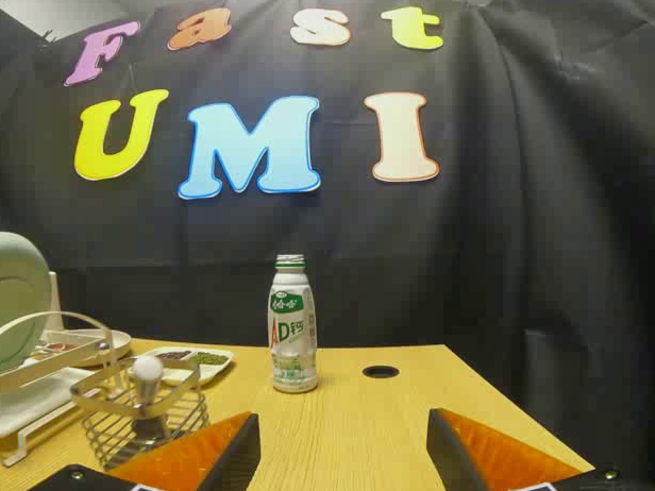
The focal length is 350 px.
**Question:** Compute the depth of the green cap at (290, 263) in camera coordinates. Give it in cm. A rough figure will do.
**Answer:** Approximately 42 cm.

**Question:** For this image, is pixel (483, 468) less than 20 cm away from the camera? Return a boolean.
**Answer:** True

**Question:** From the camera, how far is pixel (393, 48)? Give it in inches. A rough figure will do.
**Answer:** Approximately 33 in.

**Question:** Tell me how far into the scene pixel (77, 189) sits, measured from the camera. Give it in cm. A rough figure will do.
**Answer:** Approximately 77 cm.

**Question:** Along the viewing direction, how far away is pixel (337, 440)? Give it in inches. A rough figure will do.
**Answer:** Approximately 11 in.

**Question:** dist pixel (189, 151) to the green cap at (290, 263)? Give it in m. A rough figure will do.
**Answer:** Approximately 0.56 m.

